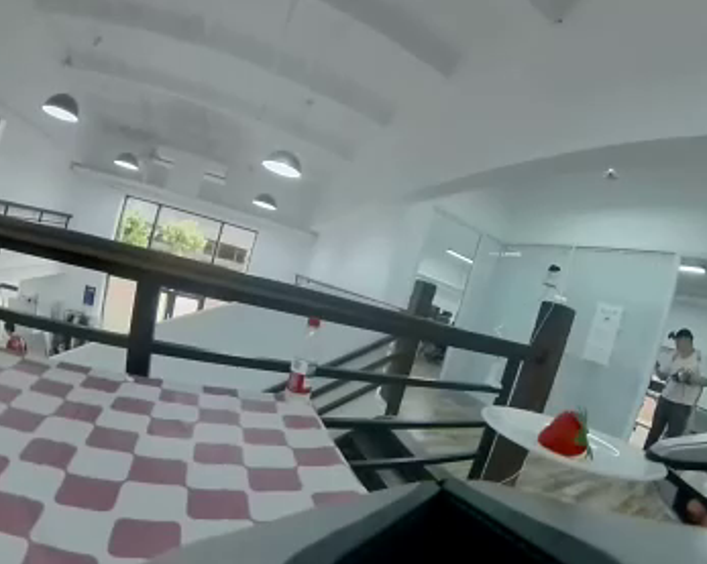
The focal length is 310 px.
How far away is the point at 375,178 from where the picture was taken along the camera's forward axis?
4.315m

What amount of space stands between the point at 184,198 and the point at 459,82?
17.714 feet

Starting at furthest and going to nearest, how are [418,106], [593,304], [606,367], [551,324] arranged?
[418,106], [593,304], [606,367], [551,324]

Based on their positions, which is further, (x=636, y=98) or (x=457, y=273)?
(x=457, y=273)

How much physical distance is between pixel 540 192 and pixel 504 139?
7.223 ft

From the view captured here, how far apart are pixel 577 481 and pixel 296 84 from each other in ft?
18.316

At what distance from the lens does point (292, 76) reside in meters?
3.808

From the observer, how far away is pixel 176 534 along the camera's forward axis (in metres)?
0.306

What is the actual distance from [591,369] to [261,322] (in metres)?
3.478

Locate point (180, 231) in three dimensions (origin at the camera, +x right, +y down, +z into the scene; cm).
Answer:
(-347.5, -107.6, 618.7)

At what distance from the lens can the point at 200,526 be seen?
33.1 centimetres

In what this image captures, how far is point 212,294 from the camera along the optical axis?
33.72 inches

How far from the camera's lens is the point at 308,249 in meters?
6.397

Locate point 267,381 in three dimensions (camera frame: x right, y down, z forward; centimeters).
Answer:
(-69.7, 76.4, 239.2)

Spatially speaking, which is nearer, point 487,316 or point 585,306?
point 585,306

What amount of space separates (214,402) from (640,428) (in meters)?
5.275

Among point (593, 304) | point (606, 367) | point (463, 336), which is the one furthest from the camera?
point (593, 304)

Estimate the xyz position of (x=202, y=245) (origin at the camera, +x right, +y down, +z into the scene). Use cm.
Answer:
(-305.2, -78.7, 632.8)

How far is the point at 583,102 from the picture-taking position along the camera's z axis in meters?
1.556

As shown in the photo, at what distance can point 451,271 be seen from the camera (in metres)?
4.448

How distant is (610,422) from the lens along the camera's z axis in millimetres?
2324

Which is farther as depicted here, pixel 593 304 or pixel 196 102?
pixel 196 102

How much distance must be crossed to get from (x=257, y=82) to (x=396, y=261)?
3.113 m
